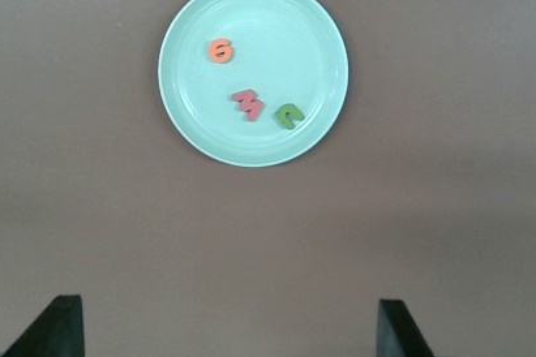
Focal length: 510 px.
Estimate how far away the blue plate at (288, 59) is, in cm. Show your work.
True span ≈ 19.8 cm
Edges: (159, 72), (347, 72)
Span in the image = 347 − 159 = 188 px
Distance = focal length × true span / span in the image = 510 × 19.8 / 188 = 53.7 cm
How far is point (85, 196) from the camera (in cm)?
57.9
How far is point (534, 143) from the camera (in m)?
0.566
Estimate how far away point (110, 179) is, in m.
0.576
